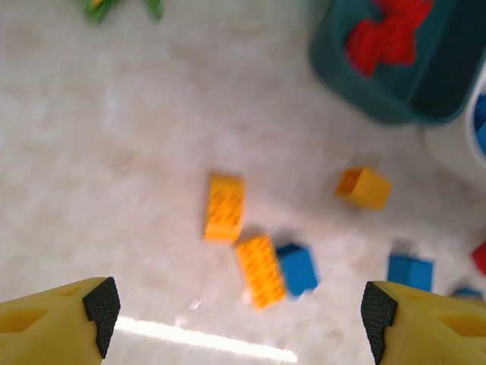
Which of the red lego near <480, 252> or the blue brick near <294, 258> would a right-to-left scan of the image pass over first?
the red lego
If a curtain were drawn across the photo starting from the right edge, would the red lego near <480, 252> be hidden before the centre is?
yes
